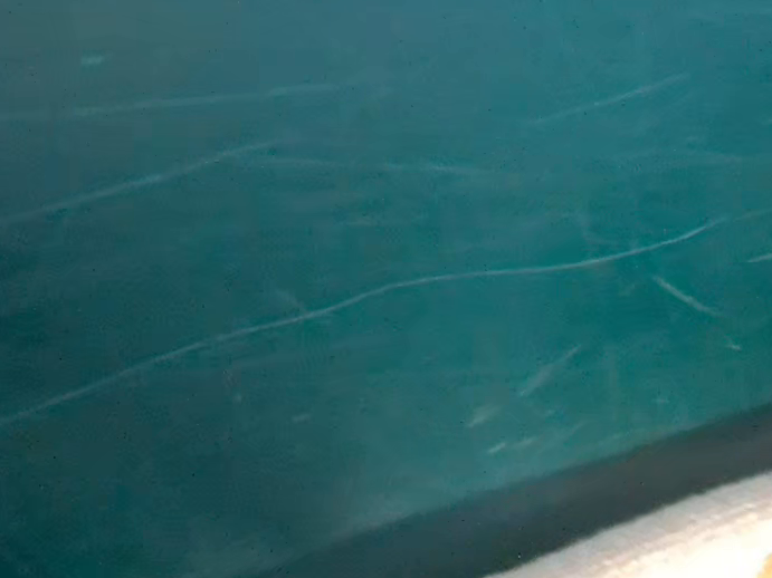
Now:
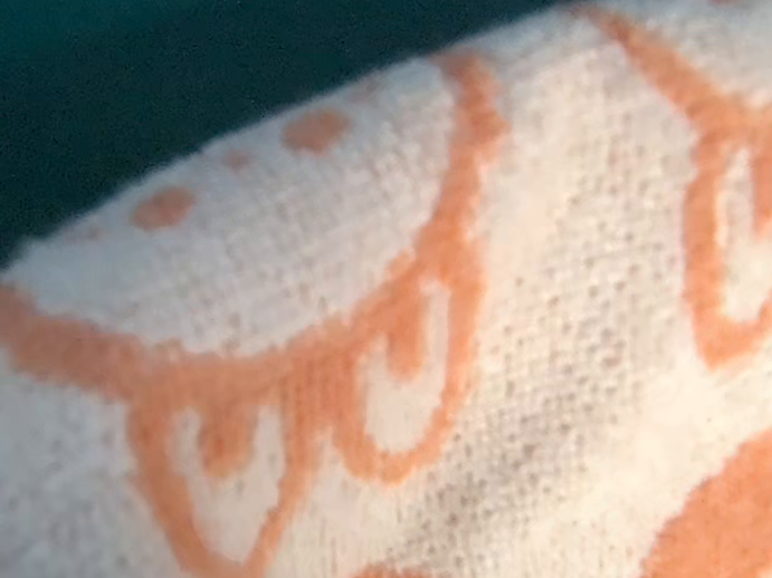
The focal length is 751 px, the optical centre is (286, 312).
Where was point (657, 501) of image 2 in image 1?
out of view
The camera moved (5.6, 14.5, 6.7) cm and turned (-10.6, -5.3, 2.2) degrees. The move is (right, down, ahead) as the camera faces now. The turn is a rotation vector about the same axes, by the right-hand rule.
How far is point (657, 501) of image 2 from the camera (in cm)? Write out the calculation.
In image 1: out of view, so can't triangulate
Depth ≈ 8.3 cm
